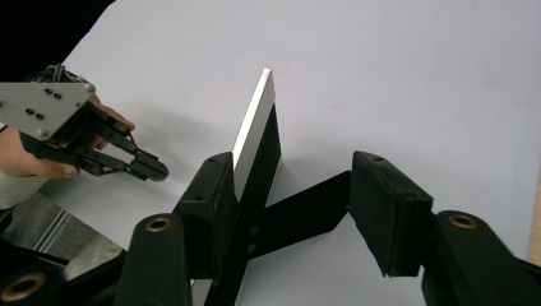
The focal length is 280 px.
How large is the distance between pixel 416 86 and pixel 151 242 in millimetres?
331

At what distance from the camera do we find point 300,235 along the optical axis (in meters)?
0.241

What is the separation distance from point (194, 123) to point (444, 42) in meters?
0.331

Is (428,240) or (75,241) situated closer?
(428,240)

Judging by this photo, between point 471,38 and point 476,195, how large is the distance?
189 millimetres

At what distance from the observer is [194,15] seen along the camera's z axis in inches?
19.54

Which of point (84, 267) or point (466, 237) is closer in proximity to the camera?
point (466, 237)

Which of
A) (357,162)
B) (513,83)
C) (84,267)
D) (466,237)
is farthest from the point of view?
(84,267)

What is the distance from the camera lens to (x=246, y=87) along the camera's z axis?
0.387 meters

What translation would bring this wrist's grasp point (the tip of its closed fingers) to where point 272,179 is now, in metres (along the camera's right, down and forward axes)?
(-0.006, 0.017, 0.168)

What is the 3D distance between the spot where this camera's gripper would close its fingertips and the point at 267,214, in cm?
9.0

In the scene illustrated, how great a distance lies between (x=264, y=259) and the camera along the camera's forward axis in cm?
28.3

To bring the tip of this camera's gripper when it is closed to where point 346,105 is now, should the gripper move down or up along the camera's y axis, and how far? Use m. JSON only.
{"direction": "up", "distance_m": 0.066}

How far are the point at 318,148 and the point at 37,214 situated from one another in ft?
7.557

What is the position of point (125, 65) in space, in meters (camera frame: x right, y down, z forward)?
(-0.257, -0.158, 0.493)

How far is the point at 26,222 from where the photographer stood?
1874 mm

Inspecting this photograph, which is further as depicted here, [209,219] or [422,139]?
[422,139]

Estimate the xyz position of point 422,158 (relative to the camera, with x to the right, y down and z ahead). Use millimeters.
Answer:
(154, 5, 276)

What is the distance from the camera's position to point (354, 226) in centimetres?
27.0

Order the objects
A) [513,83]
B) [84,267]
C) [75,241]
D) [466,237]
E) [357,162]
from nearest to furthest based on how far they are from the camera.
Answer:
1. [466,237]
2. [357,162]
3. [513,83]
4. [84,267]
5. [75,241]

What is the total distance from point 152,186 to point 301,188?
0.199 m

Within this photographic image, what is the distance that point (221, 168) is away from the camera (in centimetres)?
9.0

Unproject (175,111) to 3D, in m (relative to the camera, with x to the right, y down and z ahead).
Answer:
(-0.139, -0.063, 0.409)

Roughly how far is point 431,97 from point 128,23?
55.9 centimetres

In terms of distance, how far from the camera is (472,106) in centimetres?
28.3

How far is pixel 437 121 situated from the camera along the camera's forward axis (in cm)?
28.8

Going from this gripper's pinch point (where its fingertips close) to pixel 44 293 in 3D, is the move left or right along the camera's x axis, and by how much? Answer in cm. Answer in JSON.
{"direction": "left", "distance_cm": 5.1}
